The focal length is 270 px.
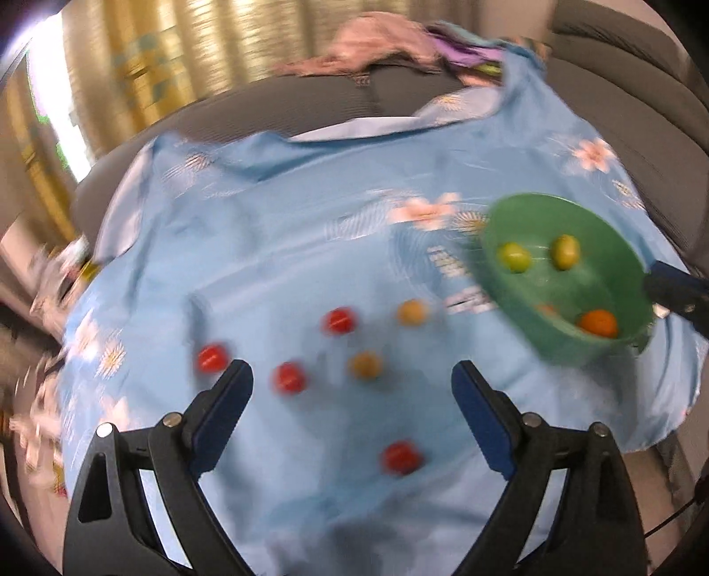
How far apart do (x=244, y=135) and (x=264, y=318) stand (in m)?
0.393

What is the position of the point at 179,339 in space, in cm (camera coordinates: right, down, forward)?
(-18.8, 5.3, 24.2)

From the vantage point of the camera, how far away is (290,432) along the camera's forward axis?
0.205 m

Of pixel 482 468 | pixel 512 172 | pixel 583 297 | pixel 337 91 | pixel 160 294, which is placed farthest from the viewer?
pixel 337 91

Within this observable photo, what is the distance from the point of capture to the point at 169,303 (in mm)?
275

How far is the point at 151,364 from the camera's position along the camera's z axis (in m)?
0.246

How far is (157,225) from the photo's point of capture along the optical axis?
412 millimetres

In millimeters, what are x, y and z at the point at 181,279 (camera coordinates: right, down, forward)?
(-243, -14, 323)

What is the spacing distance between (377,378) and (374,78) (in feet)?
2.069

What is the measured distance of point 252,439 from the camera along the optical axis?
0.201 meters

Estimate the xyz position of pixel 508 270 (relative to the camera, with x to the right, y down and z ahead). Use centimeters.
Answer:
(17.6, -2.2, 27.9)

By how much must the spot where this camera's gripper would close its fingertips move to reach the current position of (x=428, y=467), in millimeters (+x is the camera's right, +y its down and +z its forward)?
(51, 90, 26)

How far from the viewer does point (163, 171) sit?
0.399 meters

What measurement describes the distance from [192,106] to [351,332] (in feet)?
1.973

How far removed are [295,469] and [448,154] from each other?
0.511 m

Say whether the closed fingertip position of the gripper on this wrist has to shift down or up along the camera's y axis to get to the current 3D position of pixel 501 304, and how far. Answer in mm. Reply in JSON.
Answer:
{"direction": "up", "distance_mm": 22}

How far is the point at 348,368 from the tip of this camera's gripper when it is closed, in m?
0.115

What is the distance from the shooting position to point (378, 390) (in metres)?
0.223

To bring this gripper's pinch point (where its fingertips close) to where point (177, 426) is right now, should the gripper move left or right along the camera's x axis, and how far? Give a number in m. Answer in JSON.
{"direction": "left", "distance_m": 0.054}

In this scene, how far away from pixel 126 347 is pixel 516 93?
95.2cm

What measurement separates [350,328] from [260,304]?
11.3cm

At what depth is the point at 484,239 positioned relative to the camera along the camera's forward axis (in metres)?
0.217

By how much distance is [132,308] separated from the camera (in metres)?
0.305

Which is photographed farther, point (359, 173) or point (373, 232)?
point (359, 173)

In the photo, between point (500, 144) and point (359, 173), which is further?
point (500, 144)

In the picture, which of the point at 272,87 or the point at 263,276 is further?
the point at 272,87

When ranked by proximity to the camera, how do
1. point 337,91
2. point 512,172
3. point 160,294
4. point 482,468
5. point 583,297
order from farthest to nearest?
point 337,91 → point 512,172 → point 160,294 → point 583,297 → point 482,468
